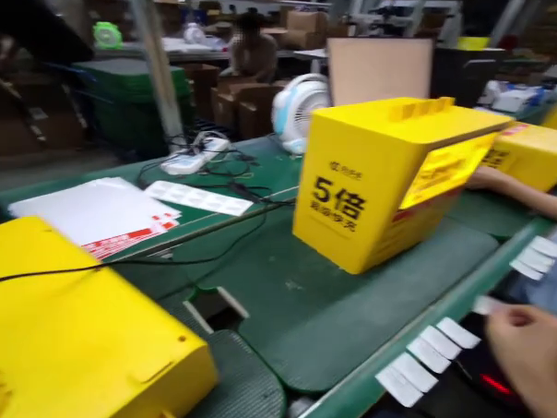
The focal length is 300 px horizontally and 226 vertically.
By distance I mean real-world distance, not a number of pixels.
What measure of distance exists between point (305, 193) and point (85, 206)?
0.510 m

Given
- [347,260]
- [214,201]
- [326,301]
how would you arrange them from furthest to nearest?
[214,201] → [347,260] → [326,301]

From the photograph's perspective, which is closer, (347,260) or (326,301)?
(326,301)

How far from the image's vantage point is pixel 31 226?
0.353 metres

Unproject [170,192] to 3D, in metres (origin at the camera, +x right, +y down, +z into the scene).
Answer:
(-0.262, -0.051, 0.704)

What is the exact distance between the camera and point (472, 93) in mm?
1235

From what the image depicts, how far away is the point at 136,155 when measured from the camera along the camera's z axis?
5.898 ft

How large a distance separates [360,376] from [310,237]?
294 mm

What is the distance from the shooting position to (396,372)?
0.368 meters

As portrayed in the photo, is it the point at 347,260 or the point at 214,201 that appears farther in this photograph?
the point at 214,201

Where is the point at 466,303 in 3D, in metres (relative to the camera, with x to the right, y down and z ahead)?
(0.299, 0.202, 0.478)

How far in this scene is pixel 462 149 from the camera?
406 millimetres

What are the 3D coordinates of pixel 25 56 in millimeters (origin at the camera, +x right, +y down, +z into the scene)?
(-1710, -1361, 1982)

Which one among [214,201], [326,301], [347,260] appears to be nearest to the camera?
[326,301]

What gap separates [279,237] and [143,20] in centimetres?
71.2

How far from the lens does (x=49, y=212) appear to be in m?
0.647

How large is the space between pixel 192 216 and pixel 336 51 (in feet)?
2.252

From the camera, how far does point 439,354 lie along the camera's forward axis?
0.399m

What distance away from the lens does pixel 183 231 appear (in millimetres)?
592

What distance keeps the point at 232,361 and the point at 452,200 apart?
0.494 m

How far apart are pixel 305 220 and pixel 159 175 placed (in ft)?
1.568

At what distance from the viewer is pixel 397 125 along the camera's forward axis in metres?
0.394
